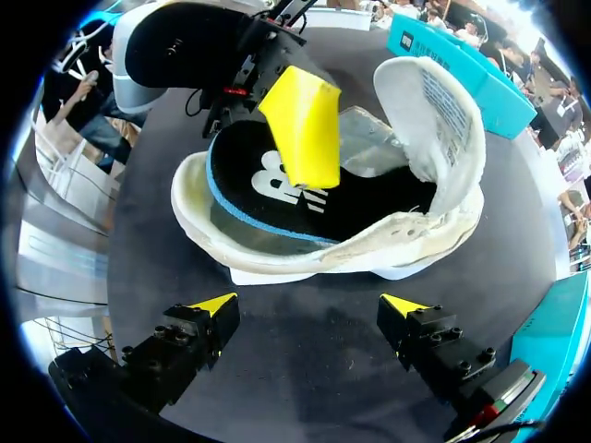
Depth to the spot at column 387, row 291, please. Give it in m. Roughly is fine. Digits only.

0.18

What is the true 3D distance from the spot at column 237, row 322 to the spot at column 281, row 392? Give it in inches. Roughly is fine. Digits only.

5

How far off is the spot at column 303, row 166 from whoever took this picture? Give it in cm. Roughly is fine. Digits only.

6

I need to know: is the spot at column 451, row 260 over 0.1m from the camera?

yep

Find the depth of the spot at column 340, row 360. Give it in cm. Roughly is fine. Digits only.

16

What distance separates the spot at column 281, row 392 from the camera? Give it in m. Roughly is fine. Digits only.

0.15

